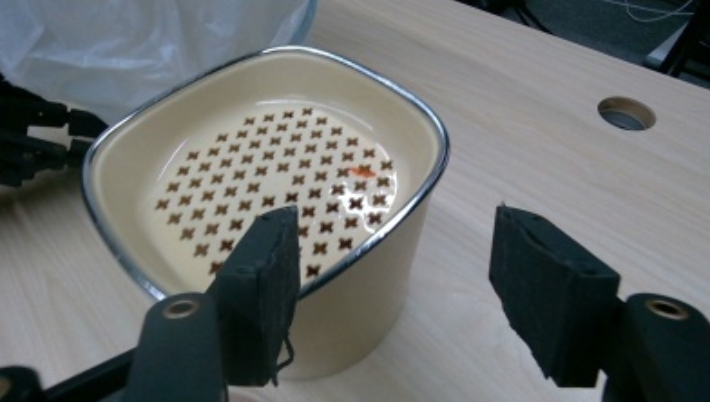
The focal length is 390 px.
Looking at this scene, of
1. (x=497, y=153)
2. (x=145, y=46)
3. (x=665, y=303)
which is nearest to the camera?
(x=665, y=303)

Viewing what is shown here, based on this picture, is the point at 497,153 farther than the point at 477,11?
No

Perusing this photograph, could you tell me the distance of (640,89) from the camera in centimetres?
38.7

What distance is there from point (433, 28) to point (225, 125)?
346mm

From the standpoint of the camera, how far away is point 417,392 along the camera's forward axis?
227 millimetres

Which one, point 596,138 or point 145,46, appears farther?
point 596,138

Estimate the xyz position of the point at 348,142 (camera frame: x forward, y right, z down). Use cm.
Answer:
(21.4, -0.3, -3.2)

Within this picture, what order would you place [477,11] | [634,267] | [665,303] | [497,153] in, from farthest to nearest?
[477,11], [497,153], [634,267], [665,303]

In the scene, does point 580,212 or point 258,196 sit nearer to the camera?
point 258,196

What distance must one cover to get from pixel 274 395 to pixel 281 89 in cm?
18.1

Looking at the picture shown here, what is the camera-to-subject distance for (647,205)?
300 millimetres

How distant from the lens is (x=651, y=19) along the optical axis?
1.634 meters

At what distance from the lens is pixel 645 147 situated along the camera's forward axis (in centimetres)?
33.8

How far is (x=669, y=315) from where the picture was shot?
0.062 meters

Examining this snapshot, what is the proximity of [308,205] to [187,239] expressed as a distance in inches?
2.23

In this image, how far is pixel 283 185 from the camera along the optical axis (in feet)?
0.639

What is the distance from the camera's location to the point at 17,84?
0.253 meters

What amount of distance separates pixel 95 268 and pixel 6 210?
115mm

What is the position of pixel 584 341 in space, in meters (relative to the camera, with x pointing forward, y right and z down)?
(0.069, 0.041, 0.025)

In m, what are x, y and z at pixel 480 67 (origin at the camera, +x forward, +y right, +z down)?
(0.421, 0.135, -0.143)

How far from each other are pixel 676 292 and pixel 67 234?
1.472ft

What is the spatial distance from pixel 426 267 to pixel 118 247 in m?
0.192

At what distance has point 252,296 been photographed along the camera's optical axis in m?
0.069
